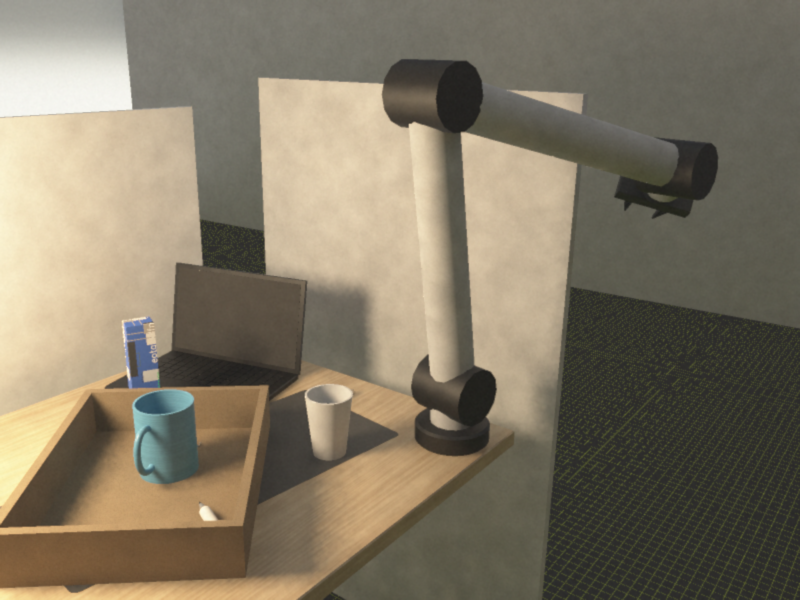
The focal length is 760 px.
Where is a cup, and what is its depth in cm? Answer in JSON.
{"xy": [329, 419], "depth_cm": 117.1}
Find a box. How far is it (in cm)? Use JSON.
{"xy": [141, 353], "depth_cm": 127.7}
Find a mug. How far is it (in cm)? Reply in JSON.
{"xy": [165, 436], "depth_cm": 110.2}
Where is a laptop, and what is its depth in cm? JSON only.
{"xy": [233, 330], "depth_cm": 153.5}
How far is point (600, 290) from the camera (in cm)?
442.4
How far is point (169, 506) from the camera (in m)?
1.070
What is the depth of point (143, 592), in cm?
90.6
